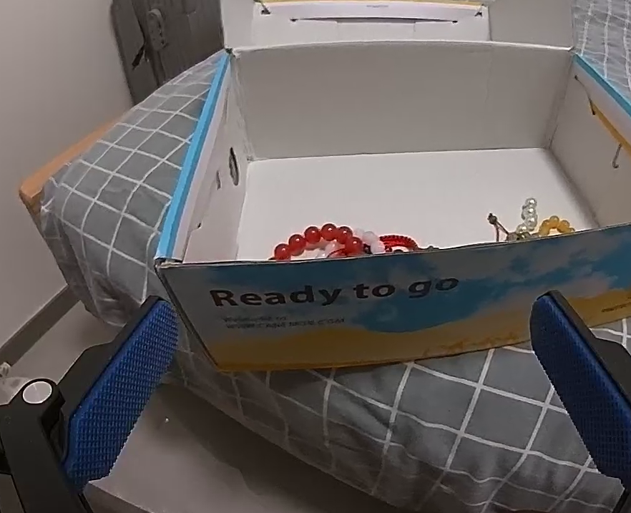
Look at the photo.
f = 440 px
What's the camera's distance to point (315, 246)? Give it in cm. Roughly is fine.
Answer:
33
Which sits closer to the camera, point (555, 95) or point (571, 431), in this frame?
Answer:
point (571, 431)
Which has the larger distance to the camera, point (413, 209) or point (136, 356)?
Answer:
point (413, 209)
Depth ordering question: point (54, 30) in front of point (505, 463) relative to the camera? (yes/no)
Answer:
no
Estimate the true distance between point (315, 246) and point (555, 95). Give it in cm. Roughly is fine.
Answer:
29
